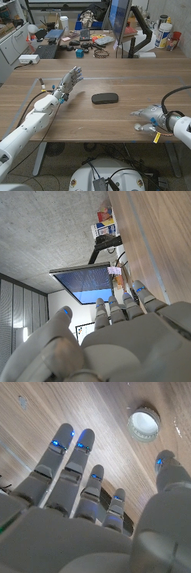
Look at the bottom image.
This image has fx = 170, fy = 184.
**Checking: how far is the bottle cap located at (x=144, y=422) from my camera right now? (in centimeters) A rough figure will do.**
20

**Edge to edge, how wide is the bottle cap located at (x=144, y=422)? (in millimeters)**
37

